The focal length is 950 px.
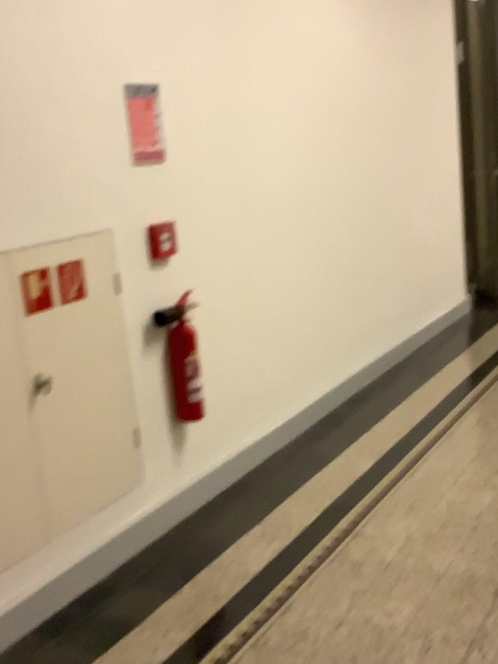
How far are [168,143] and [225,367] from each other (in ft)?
3.46

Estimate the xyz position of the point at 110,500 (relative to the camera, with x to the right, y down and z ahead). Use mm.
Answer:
(-511, 621, 3531)

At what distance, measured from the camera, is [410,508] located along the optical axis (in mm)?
3670

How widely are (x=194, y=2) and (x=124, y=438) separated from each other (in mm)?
1842

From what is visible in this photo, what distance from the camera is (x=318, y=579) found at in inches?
125

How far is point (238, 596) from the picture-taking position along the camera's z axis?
122 inches

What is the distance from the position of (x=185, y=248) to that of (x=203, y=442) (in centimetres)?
84

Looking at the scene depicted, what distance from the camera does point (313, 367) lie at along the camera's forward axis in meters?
4.93

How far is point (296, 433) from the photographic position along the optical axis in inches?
185

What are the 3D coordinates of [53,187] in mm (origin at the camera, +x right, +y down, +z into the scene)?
(-663, -492, 3211)

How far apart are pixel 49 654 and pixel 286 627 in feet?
2.37

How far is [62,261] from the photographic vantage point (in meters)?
3.25

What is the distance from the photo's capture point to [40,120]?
3.14 meters

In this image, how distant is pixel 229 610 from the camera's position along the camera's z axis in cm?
301

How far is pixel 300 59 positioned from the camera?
188 inches

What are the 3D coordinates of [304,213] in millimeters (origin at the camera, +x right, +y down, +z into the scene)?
(285, -605, 4828)
